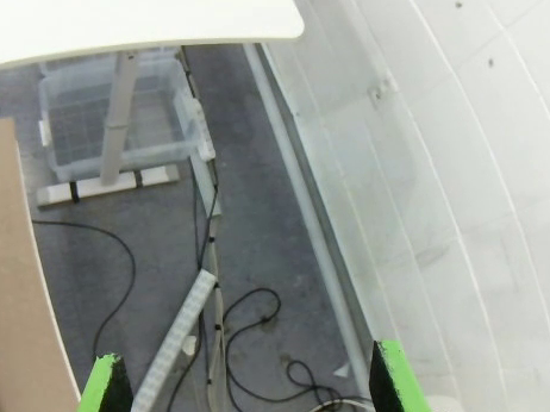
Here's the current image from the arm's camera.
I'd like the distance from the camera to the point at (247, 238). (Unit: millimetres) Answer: 1549
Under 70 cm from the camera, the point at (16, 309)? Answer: yep
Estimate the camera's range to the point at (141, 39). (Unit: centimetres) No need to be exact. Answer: 63
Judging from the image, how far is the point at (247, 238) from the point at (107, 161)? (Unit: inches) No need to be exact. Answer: 23
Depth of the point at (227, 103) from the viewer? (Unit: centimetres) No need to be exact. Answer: 172
